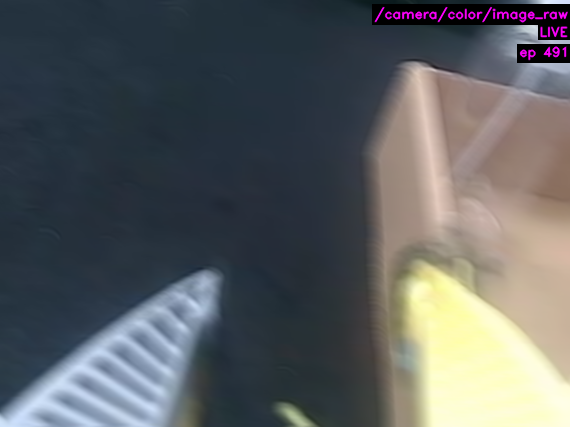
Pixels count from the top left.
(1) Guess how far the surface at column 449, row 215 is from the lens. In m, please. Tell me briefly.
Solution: Depth: 0.231 m.
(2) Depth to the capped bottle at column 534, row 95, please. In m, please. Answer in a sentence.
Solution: It's about 0.250 m away.
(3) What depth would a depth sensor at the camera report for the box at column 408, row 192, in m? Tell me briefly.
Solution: 0.260 m from the camera.
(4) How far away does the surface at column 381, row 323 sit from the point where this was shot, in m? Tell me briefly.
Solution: About 0.275 m from the camera.
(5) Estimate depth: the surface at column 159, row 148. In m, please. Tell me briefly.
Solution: Close to 0.310 m.
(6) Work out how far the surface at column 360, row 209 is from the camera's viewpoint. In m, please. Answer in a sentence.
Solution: It's 0.315 m away.
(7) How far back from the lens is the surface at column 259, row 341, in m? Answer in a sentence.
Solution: It's roughly 0.258 m from the lens.
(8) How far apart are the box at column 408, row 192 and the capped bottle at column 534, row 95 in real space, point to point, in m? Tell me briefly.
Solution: Around 0.054 m.
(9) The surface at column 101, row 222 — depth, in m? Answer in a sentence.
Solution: Its depth is about 0.276 m.
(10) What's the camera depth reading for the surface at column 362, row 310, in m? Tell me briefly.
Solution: About 0.278 m.
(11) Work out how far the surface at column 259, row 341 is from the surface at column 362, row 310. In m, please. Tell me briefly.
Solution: Around 0.043 m, point to point.
